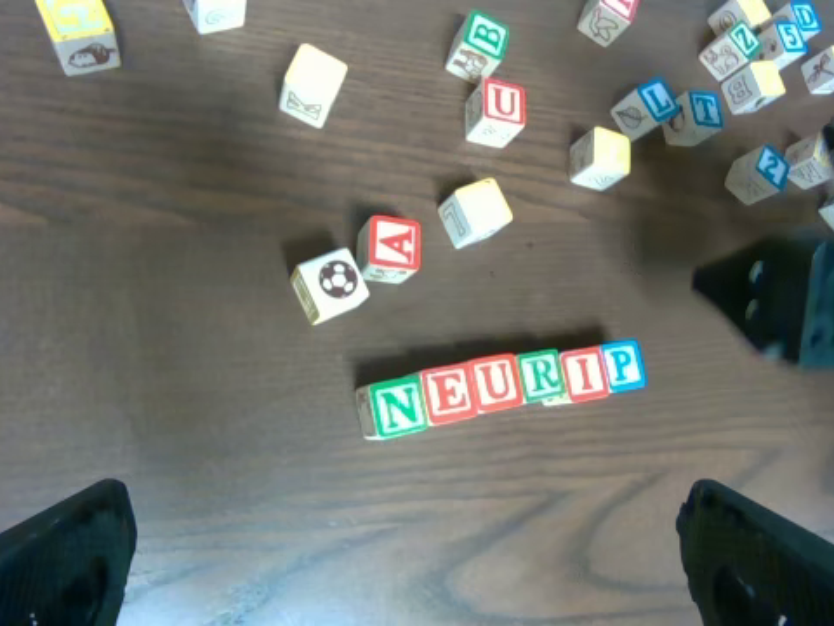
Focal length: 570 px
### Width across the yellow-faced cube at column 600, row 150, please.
Looks like 4.0 centimeters.

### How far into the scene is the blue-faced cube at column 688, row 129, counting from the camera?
Estimated at 42.9 centimeters.

